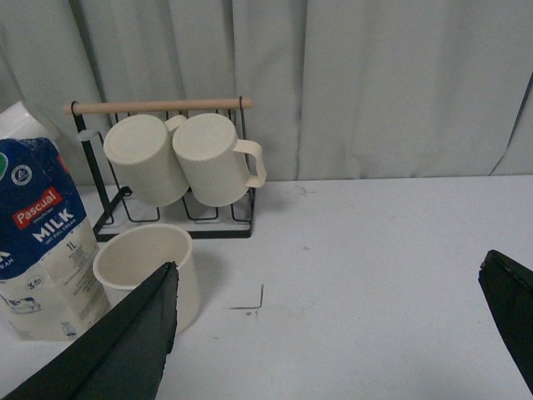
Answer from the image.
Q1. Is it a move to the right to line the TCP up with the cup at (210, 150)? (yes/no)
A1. No

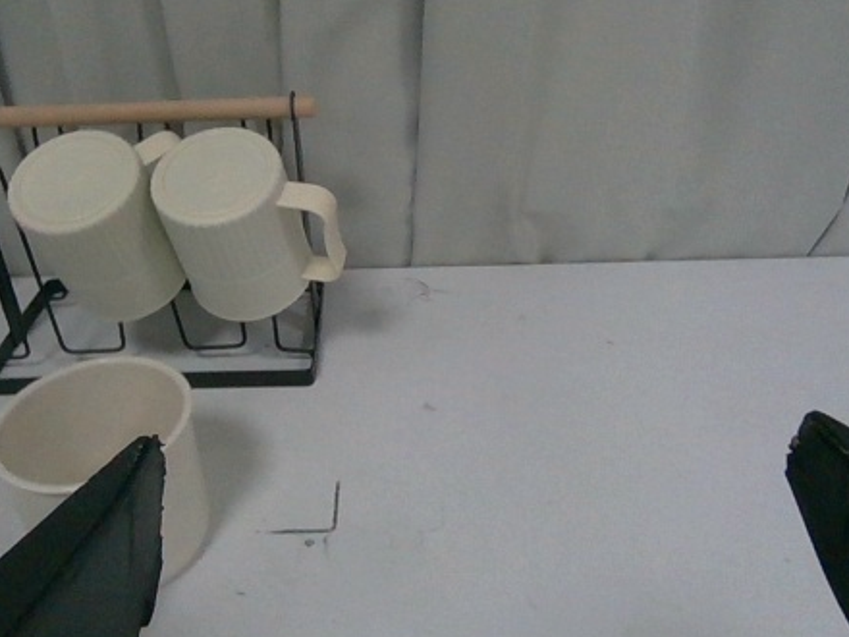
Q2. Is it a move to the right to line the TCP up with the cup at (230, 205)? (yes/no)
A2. No

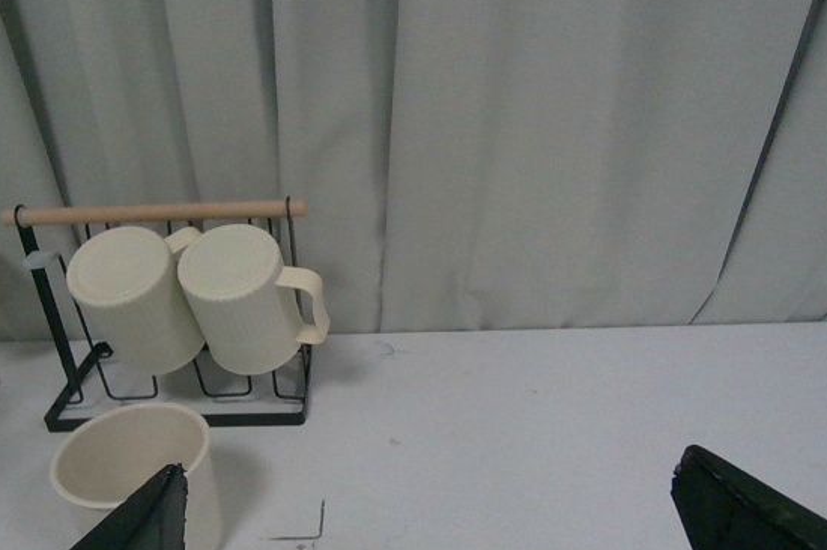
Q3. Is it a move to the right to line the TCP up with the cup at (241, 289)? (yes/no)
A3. No

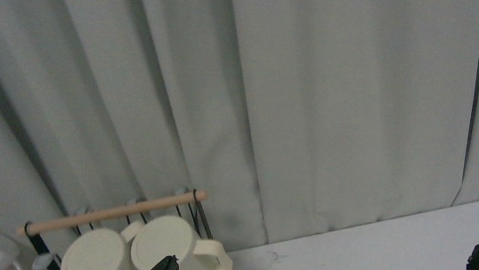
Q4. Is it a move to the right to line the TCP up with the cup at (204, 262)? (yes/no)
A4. No

